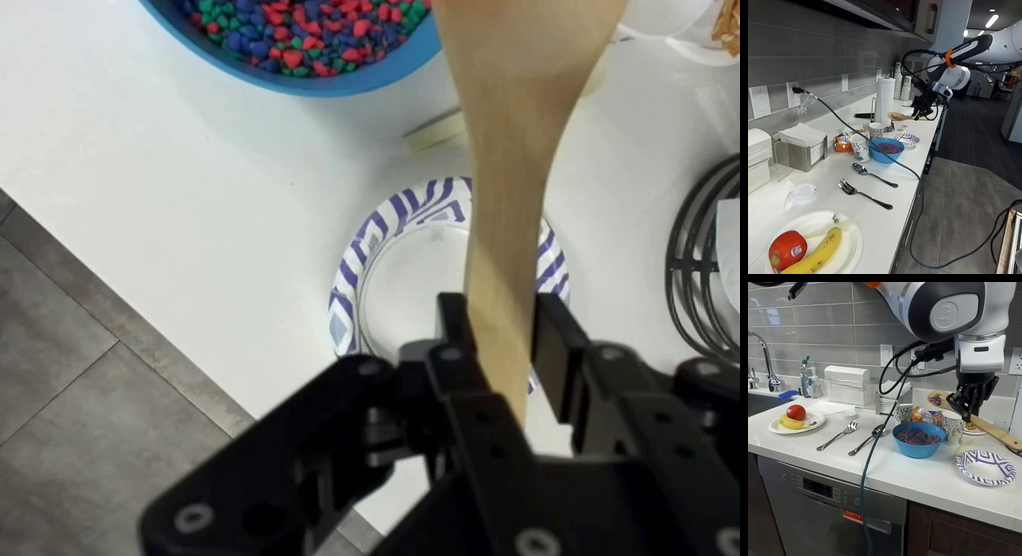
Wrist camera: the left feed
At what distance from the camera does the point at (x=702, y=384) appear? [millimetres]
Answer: 113 mm
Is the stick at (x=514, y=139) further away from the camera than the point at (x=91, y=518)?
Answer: Nope
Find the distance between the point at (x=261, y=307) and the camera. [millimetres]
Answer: 327 mm
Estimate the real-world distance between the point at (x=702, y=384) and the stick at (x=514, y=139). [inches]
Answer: 3.0 in
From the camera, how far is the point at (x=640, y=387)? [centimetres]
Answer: 11.2 cm
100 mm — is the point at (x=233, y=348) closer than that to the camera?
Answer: Nope
